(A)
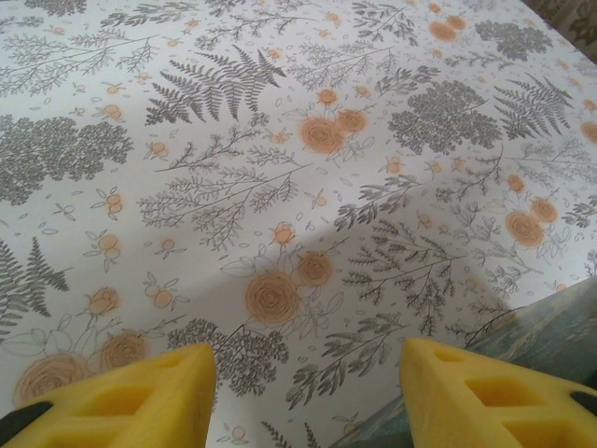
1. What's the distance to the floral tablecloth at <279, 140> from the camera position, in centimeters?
34.9 centimeters
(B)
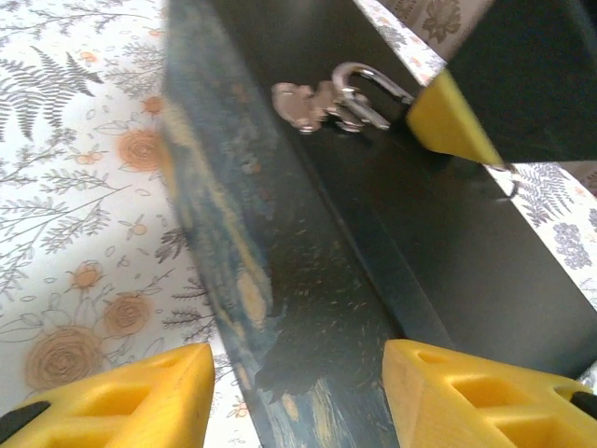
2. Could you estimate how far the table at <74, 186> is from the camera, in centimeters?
27.4 centimeters
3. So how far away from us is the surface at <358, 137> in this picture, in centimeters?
12.8 centimeters
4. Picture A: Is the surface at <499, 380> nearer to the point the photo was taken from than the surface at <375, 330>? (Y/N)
Y
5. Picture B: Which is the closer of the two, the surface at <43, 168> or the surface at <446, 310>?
the surface at <446, 310>
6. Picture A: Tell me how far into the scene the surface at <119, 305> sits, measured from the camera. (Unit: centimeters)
25.0 centimeters
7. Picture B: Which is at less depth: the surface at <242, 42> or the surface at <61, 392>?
the surface at <61, 392>
